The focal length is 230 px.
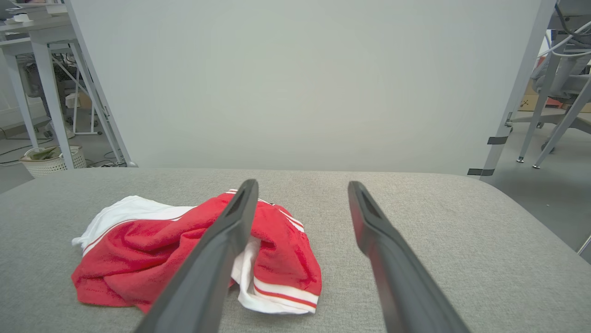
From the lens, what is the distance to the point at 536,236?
0.994ft

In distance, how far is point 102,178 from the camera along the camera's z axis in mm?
484

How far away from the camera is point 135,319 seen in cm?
21.3

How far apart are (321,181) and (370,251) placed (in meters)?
0.366

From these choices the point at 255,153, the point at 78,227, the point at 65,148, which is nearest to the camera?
the point at 78,227

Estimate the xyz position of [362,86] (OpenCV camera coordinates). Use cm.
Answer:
(17.0, -20.0, 56.9)

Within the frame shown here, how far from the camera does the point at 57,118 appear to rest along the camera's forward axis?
1.004 metres

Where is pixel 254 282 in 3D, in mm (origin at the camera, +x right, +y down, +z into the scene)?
(-38, 111, 214)

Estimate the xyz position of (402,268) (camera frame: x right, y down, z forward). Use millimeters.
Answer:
(31, 30, 65)

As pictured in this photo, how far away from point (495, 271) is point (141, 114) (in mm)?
936

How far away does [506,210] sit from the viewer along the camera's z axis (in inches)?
14.04

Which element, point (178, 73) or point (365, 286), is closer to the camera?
point (365, 286)

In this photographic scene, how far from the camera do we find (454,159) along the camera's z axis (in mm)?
608

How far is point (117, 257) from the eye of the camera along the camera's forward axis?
0.794 feet

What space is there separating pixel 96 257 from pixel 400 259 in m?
0.312

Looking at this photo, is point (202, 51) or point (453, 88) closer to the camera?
point (453, 88)

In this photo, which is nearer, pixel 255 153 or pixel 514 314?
pixel 514 314

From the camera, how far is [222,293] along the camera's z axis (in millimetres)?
67

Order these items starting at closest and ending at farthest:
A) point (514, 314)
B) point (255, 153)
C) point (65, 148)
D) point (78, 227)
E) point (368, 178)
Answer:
point (514, 314) → point (78, 227) → point (368, 178) → point (255, 153) → point (65, 148)

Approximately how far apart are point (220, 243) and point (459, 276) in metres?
0.287

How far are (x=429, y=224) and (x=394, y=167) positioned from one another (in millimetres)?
350

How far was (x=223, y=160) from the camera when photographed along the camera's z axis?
0.759 metres

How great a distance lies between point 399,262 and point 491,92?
25.86 inches
